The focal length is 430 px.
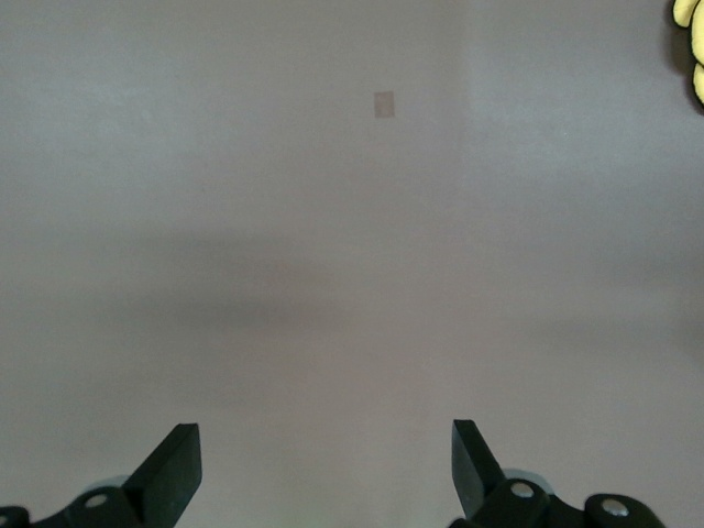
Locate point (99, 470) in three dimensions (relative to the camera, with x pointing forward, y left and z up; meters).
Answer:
(0.645, 0.391, -0.308)

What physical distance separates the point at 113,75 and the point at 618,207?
64.4cm

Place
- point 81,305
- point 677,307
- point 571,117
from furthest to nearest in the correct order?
point 81,305 > point 677,307 > point 571,117

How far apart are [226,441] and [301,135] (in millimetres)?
445

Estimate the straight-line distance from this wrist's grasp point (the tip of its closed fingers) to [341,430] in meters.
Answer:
0.472

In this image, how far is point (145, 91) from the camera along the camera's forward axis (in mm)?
525

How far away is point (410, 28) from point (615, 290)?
41.1cm

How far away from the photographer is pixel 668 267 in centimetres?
53.1

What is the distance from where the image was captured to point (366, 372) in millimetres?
584

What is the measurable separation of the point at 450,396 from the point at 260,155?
407mm

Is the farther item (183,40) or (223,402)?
(223,402)

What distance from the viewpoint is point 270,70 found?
51.2 cm

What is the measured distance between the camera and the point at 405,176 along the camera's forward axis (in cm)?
52.6

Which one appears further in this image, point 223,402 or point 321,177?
point 223,402

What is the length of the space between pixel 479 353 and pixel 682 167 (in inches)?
13.07

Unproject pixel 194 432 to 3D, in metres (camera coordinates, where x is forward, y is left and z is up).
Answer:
(0.145, 0.055, -0.056)

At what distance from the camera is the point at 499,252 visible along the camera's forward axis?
53.9cm

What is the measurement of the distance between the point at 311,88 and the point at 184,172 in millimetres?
194

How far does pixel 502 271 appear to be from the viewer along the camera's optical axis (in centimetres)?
54.3

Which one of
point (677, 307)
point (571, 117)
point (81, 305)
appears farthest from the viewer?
point (81, 305)

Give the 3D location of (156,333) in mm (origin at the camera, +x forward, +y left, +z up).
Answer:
(592, 277, -91)

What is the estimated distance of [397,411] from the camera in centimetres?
59.4

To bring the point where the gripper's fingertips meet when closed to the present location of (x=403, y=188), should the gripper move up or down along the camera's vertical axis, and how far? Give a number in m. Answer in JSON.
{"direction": "up", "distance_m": 0.162}

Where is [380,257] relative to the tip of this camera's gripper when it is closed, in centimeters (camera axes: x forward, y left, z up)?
(38.4, -4.2, 7.6)

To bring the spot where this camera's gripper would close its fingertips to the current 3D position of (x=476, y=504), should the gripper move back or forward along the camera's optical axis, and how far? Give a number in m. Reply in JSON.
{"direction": "back", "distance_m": 0.044}

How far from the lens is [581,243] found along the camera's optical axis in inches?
20.92

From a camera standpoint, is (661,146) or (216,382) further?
(216,382)
